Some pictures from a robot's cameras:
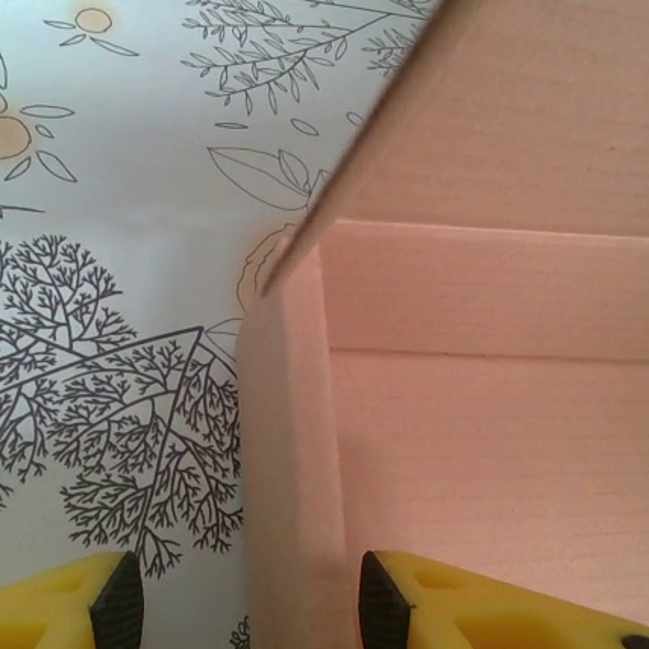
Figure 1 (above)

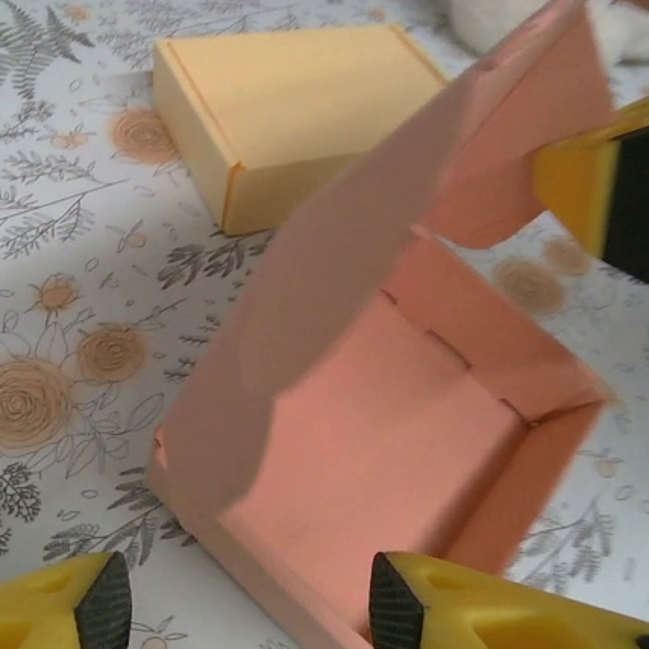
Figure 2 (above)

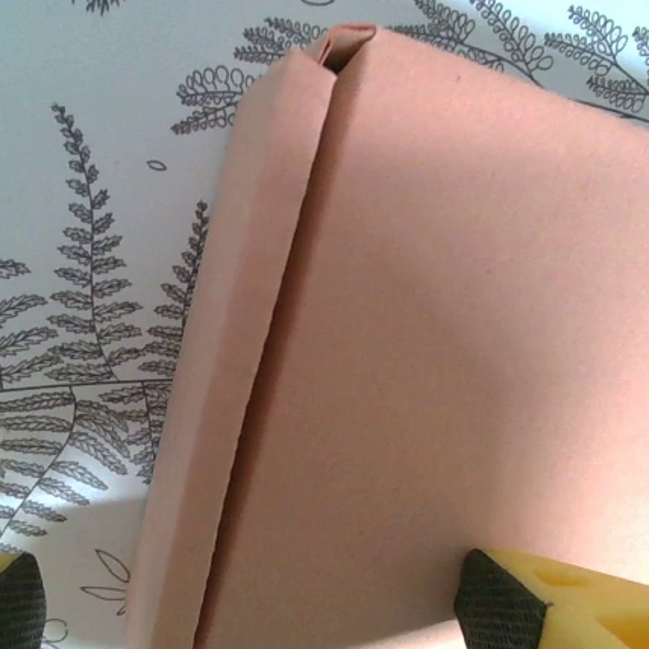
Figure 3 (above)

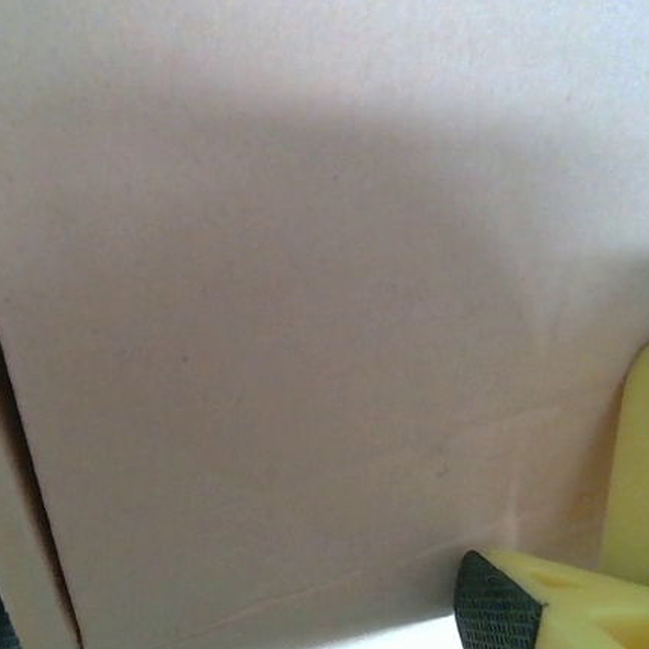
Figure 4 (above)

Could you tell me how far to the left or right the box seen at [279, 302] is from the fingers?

From here, 0.3 cm to the right.

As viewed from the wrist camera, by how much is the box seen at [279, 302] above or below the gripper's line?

Offset is 4.9 cm up.

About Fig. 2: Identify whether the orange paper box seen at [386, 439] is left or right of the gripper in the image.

I'm going with right.

